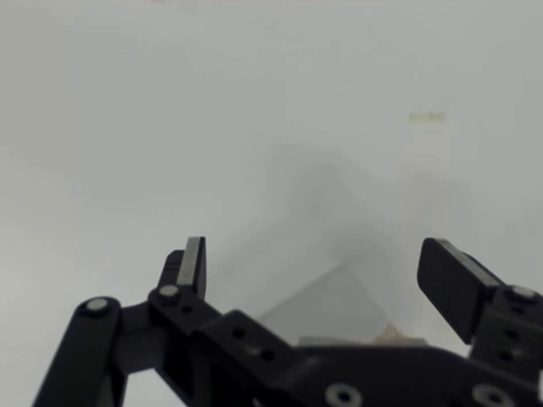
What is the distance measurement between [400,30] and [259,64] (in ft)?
0.387

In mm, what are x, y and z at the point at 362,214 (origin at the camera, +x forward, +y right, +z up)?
(383, 86, -11)

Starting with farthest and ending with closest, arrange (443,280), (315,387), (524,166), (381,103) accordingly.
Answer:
(524,166) > (381,103) > (443,280) > (315,387)

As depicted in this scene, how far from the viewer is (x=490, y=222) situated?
0.431 m

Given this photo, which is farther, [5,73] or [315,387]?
[5,73]

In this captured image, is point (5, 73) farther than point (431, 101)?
No

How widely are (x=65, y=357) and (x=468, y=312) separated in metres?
0.120

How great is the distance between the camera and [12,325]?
32.5 centimetres

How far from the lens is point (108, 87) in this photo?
27.6cm

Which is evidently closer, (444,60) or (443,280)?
(443,280)

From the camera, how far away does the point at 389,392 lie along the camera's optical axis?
76 mm

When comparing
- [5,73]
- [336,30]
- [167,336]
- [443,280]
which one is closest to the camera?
[167,336]

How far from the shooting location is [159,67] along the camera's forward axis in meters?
0.281

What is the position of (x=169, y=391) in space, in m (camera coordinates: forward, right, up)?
(0.399, -0.106, -0.196)

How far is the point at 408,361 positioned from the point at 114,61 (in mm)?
269

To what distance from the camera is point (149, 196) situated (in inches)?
12.44

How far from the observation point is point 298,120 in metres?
0.328

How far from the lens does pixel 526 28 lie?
0.354 m

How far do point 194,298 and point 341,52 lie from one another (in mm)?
265

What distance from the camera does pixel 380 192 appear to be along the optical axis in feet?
1.242

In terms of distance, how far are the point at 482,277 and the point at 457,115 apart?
27.8 cm

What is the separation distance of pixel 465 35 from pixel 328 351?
1.115ft

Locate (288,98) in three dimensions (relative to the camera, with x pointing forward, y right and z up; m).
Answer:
(0.319, 0.013, 0.085)
